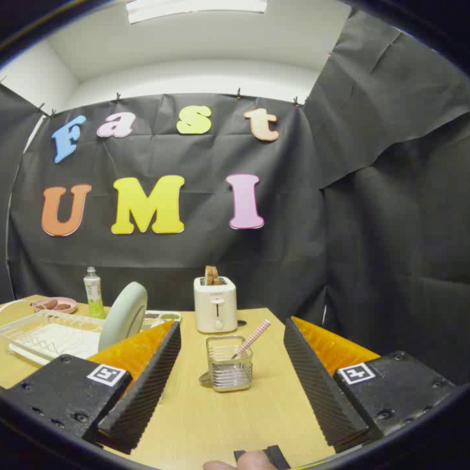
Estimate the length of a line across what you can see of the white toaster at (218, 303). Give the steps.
Real size ≈ 11.8 cm
Edges: (195, 305), (236, 303)
Apparent size = sqrt((236 - 195)^2 + (305 - 303)^2) = 41 px
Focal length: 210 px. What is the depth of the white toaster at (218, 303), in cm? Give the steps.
Depth = focal length * real size / apparent size = 210 * 11.8 / 41 = 60.4 cm
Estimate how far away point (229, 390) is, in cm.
26.6
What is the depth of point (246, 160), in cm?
103.7
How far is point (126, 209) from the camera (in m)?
0.90
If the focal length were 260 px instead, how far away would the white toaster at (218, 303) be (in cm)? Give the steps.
Depth = focal length * real size / apparent size = 260 * 11.8 / 41 = 74.8 cm
